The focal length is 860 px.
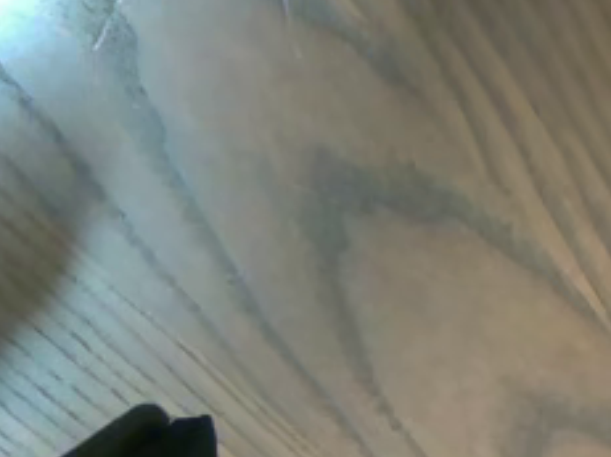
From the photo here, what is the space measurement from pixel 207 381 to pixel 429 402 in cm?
6.9

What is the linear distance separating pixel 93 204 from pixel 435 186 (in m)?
0.090

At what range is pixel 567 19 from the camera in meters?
0.217

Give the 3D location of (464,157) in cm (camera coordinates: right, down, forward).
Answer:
(4.4, -2.0, 23.5)

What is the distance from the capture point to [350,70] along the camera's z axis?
0.222 m

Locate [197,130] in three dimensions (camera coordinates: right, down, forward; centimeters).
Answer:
(-2.7, -2.6, 22.9)

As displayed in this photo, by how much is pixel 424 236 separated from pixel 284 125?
0.053 metres

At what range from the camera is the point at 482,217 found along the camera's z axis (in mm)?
245

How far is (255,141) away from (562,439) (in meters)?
0.151

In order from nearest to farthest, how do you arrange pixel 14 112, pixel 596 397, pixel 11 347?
pixel 14 112 → pixel 11 347 → pixel 596 397

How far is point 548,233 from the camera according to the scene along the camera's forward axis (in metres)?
0.249

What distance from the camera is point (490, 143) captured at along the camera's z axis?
0.234 m

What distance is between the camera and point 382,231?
0.246m

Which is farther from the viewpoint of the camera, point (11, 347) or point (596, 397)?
point (596, 397)

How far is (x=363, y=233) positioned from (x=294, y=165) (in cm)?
2.9

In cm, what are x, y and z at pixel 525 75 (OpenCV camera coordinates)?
(5.9, -4.1, 22.4)

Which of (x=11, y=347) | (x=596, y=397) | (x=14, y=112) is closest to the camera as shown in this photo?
(x=14, y=112)

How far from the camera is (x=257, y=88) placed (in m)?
0.223

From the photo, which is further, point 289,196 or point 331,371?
point 331,371

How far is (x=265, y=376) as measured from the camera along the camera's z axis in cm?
26.9

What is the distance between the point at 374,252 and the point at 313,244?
0.018 metres

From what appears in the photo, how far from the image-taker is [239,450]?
0.282 meters

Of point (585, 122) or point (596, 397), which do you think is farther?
point (596, 397)
